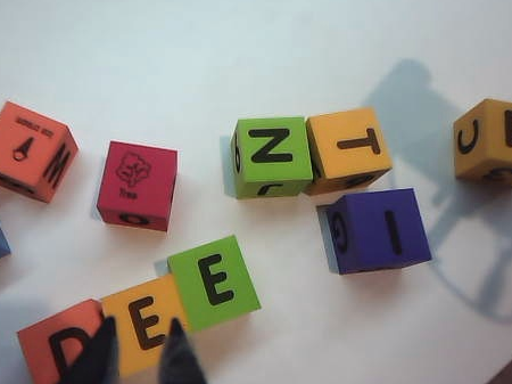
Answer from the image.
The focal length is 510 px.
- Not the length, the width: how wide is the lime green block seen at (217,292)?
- Measured across, the lime green block seen at (217,292) comes to 47 millimetres.
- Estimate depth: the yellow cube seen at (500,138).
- The yellow cube seen at (500,138) is at a depth of 393 millimetres.
